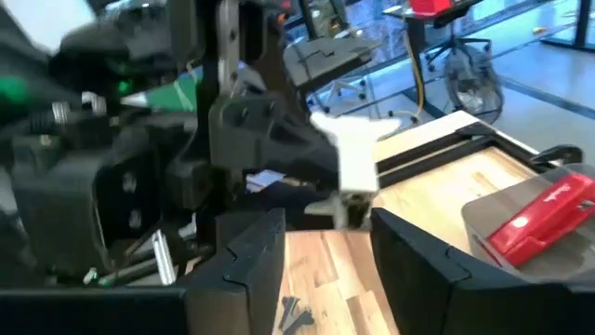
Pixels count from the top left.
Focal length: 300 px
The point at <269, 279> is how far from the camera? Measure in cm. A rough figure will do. 8
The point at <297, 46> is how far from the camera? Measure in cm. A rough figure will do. 138
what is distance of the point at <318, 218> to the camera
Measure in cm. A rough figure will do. 15
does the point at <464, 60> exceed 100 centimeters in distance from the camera yes
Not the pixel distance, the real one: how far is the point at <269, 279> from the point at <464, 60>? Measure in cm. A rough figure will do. 244
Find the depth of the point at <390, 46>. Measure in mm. 3428
